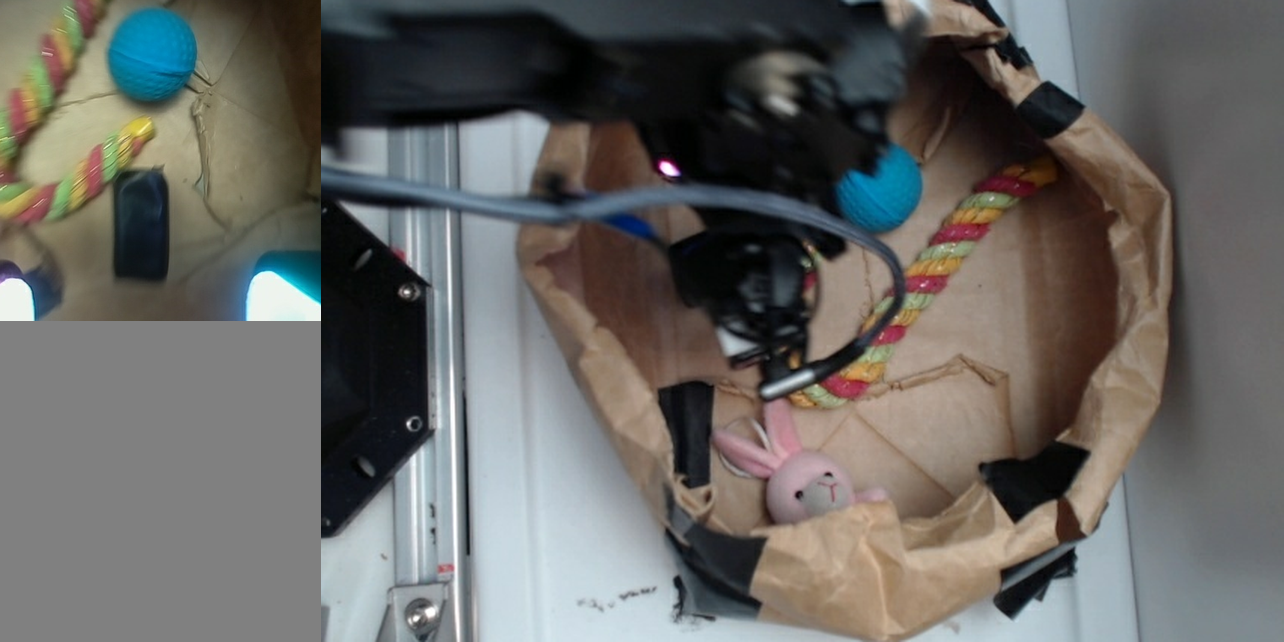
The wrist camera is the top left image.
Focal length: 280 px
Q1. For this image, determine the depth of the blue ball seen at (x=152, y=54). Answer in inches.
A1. 4.4 inches

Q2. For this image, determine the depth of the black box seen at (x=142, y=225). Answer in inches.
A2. 4.5 inches

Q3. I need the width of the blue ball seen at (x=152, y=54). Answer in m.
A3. 0.039 metres

